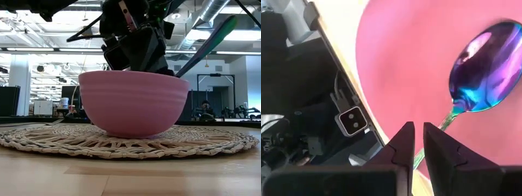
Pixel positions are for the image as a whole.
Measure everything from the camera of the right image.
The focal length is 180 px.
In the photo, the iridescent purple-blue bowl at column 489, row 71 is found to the right of the gripper.
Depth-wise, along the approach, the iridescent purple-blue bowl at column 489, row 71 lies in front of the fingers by 0.016 m.
